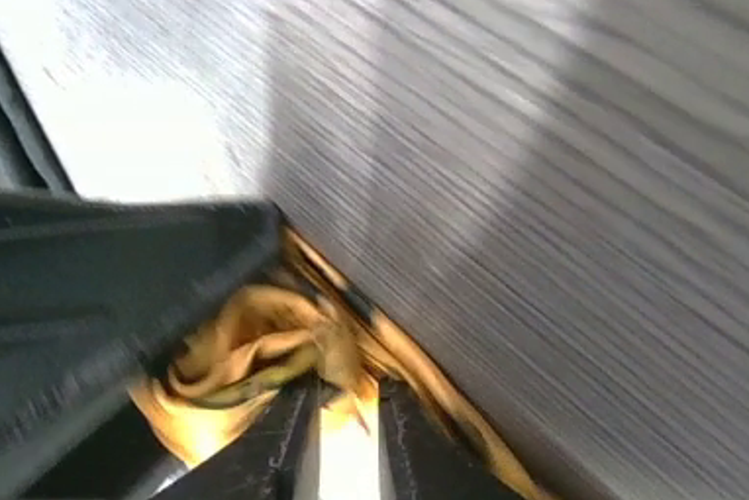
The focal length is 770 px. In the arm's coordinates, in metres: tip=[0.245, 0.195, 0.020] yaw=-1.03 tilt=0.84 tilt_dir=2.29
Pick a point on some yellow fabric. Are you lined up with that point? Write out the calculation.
Yellow fabric: pixel (275, 334)
Going straight down, the gripper lands at: (354, 388)
Error right in the picture ≈ -0.019 m
Error up in the picture ≈ 0.004 m
Picture right, in the arm's axes = (cos(yaw), sin(yaw)) = (cos(-1.03), sin(-1.03)) = (0.515, -0.857)
Picture up, in the arm's axes = (-sin(yaw), cos(yaw)) = (0.857, 0.515)
Move = error right × picture right + error up × picture up = -0.019 × (0.515, -0.857) + 0.004 × (0.857, 0.515) = (-0.006, 0.018) m
Goal = tip + move = (0.245, 0.195) + (-0.006, 0.018) = (0.239, 0.213) m
Distance to move = √((-0.006)² + 0.018²) = 0.019 m
Lined up (within 0.02 m)? 0.019 < 0.02, so yes
